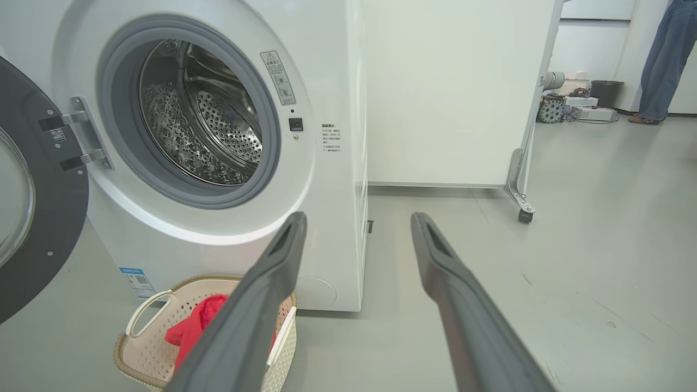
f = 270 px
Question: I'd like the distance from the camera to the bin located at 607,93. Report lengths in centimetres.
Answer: 263.0 centimetres.

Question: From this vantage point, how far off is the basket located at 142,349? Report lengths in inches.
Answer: 18.8 inches.

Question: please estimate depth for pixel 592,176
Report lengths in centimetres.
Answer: 129.2 centimetres.

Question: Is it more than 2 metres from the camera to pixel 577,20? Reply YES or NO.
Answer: YES.

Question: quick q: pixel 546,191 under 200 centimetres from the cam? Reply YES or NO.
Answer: YES.

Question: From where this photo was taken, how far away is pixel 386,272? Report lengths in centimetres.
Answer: 79.7 centimetres.

